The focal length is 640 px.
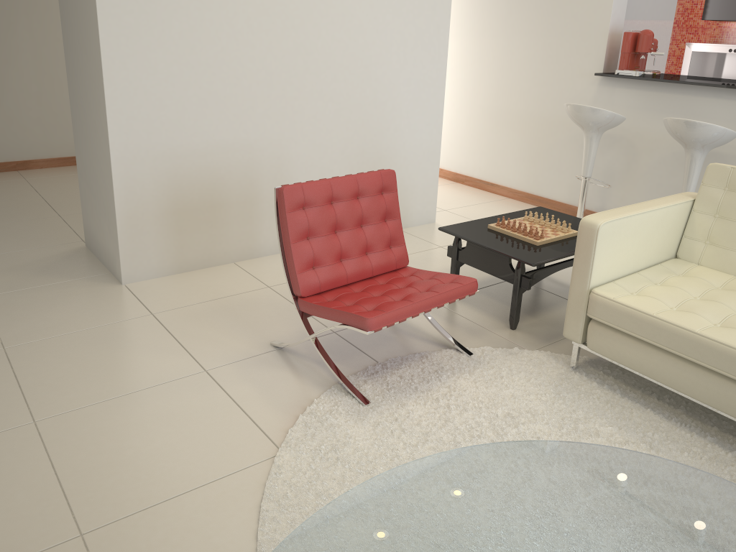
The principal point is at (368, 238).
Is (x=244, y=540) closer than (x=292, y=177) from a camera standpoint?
Yes

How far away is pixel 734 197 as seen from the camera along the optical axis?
3.02 m

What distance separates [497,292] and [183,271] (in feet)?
6.34

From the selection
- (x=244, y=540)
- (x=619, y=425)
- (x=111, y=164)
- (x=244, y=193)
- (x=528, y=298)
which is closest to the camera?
(x=244, y=540)

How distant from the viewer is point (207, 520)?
79.2 inches

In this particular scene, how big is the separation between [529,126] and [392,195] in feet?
9.57

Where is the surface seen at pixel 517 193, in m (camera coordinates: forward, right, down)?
(5.93, 1.40, -0.42)

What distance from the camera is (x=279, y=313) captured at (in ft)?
11.3

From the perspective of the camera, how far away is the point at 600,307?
108 inches

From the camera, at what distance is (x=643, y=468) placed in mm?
1701

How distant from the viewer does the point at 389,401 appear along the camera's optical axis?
2663 mm

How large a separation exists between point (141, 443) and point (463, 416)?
125 centimetres

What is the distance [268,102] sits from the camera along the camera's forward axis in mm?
3980

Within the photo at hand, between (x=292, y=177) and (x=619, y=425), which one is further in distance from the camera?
(x=292, y=177)

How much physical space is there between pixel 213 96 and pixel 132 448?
7.04 ft

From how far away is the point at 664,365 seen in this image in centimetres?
256

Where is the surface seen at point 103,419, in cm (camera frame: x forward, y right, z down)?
(249, -104, 71)

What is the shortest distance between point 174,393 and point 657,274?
225 centimetres

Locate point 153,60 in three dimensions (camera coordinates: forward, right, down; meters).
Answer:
(3.49, -1.18, -0.98)

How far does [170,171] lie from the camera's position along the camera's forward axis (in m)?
3.73

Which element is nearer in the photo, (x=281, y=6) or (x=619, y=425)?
(x=619, y=425)

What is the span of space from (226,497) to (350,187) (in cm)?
148

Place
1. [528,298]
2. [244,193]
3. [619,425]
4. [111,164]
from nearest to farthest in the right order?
[619,425] < [111,164] < [528,298] < [244,193]
